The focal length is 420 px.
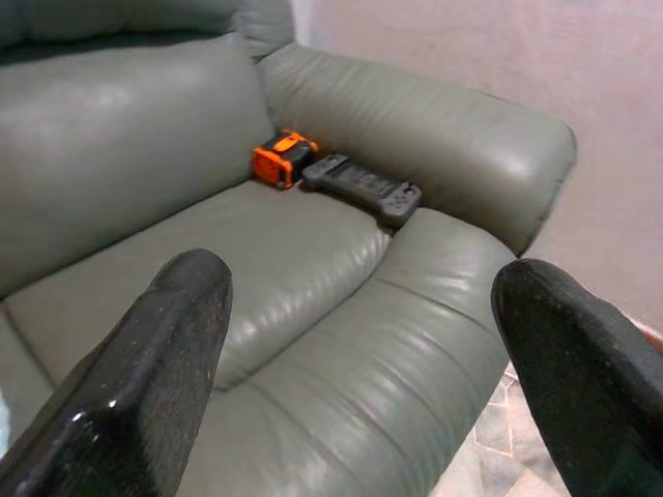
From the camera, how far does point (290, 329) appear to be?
1.827 ft

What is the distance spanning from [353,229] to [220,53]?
0.431 meters

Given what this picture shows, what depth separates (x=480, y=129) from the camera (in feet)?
2.235

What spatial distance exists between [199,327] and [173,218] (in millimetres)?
704

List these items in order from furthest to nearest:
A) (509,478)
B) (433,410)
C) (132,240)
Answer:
(509,478), (132,240), (433,410)

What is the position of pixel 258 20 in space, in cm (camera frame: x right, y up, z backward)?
(-15.6, 46.8, -85.3)

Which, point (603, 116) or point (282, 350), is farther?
point (603, 116)

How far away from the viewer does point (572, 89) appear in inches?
37.05

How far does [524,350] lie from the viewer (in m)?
0.088

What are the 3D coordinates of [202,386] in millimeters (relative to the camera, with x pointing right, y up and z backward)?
(-27, -28, -84)

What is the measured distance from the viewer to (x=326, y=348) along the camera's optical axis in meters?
0.517

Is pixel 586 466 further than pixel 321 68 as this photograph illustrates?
No

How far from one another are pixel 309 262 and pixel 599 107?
763 mm

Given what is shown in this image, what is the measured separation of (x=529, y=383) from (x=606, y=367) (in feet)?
0.081

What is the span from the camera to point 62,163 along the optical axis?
1.917ft

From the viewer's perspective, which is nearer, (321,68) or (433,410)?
(433,410)

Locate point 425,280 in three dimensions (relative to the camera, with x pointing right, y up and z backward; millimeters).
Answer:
(128, -44, -599)

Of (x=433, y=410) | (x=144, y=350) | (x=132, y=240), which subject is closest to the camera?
(x=144, y=350)

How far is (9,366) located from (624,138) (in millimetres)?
1165

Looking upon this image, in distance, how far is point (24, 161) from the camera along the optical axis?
0.557 metres

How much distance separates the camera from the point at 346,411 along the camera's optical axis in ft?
1.476

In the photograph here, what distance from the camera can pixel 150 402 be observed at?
0.060m

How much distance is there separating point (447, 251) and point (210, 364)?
57.5cm
